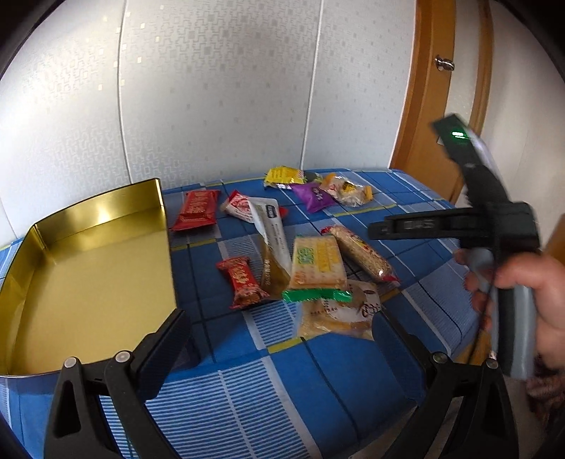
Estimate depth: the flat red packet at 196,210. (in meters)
0.292
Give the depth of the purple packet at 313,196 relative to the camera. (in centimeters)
32.7
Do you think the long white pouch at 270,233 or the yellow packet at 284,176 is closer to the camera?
long white pouch
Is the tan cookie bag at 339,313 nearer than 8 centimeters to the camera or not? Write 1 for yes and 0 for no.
0
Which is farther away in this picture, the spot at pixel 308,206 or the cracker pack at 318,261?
spot at pixel 308,206
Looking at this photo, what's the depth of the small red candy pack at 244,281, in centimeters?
19.6
